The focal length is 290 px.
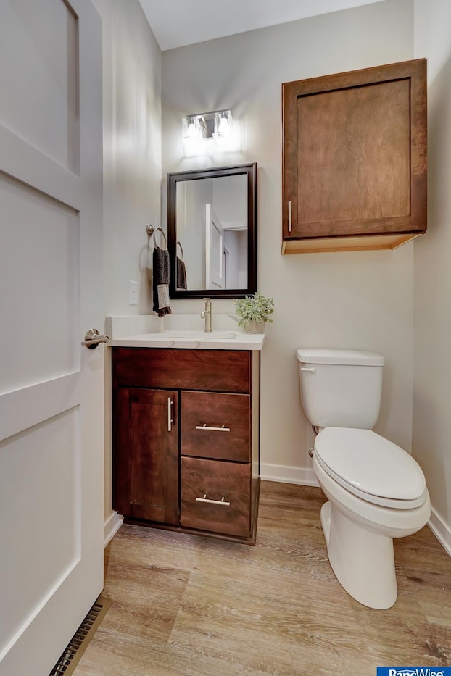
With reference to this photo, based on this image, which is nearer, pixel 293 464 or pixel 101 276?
pixel 101 276

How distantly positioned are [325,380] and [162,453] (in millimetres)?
867

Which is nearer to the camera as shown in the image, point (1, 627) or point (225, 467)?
point (1, 627)

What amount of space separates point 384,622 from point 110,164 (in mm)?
2029

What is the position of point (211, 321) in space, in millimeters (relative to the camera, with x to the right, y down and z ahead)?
(-86, -100, 1785)

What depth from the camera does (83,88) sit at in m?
0.88

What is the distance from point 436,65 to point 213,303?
155cm

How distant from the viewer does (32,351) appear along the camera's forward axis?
0.73m

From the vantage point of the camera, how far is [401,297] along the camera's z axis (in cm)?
164

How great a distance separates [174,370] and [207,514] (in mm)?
624

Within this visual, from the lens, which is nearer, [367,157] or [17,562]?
[17,562]

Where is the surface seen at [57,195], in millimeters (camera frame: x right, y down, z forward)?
(-444, -375, 781)

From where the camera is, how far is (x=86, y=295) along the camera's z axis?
0.91 metres

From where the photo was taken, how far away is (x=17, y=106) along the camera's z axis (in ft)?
2.21

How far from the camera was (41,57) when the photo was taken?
74 cm

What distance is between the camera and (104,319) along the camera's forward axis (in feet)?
4.14

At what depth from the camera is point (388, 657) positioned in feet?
2.81

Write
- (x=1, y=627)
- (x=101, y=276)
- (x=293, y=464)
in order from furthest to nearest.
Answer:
(x=293, y=464) → (x=101, y=276) → (x=1, y=627)

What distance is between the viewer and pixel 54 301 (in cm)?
80

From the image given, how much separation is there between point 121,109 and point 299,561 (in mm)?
2164

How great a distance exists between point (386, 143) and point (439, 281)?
2.20 feet

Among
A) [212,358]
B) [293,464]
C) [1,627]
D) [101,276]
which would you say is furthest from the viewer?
[293,464]

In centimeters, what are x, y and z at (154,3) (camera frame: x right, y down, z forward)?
(-38, -179, 159)
